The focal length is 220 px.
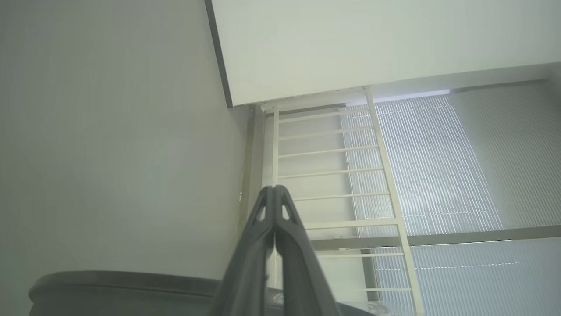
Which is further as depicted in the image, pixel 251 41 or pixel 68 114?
pixel 251 41

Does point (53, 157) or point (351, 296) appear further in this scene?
point (351, 296)

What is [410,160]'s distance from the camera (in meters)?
1.306

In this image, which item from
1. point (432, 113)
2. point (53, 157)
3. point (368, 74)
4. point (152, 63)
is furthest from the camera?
point (432, 113)

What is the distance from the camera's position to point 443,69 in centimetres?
93.8

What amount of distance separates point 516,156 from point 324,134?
3.676ft

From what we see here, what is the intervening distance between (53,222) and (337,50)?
1.162 m

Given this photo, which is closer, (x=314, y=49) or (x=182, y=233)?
(x=182, y=233)

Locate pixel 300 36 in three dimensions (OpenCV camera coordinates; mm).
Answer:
(99, -565, 1042)

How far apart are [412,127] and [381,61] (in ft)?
2.008

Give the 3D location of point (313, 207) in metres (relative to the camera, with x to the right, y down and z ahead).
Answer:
(0.203, 0.334, 1.286)

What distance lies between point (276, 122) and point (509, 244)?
1.487 meters

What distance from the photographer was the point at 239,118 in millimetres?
1436

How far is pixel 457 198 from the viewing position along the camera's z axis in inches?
45.74

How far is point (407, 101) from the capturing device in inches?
58.30

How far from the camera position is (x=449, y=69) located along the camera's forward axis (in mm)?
930

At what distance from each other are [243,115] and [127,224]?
104.8cm

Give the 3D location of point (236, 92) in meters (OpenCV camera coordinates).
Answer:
(-0.256, -0.350, 1.257)

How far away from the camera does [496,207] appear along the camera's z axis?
1.097 m

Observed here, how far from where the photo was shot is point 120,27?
64.8 centimetres

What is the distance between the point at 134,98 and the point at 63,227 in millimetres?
405

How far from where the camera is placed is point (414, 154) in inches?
51.85

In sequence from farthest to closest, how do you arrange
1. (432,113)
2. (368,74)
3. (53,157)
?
(432,113)
(368,74)
(53,157)
